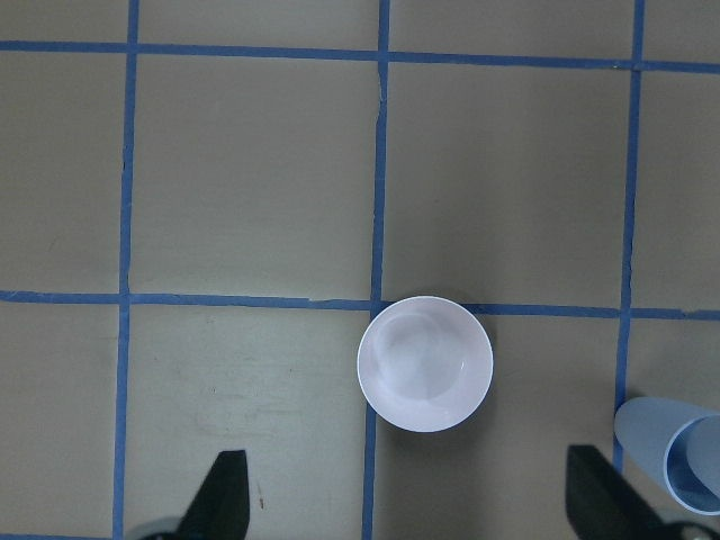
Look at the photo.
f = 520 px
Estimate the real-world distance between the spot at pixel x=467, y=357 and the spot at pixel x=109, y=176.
0.379 m
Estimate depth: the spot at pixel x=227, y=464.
0.137 m
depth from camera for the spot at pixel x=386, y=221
0.499 m
